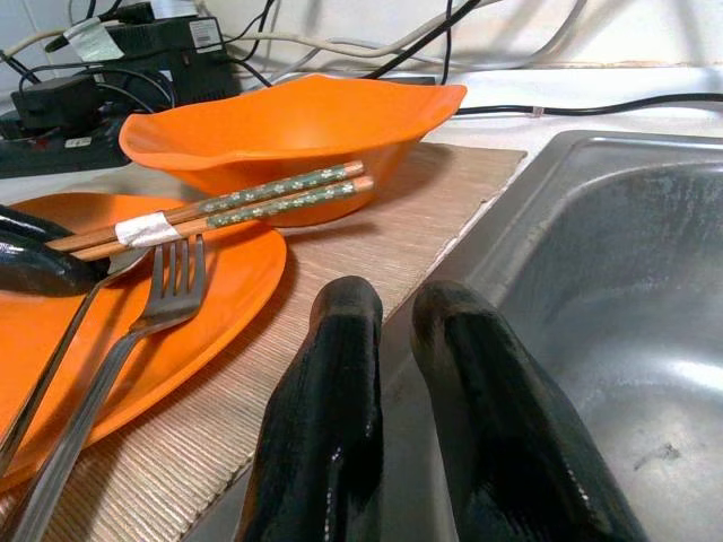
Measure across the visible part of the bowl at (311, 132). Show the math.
Physical span ≈ 16.5 cm
Endpoints: (120, 143), (438, 125)
Span in pixels = √((438 − 120)² + (143 − 125)²) = 319 px
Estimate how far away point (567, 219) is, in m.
0.256
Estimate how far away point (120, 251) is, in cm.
19.7
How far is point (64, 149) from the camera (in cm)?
41.4
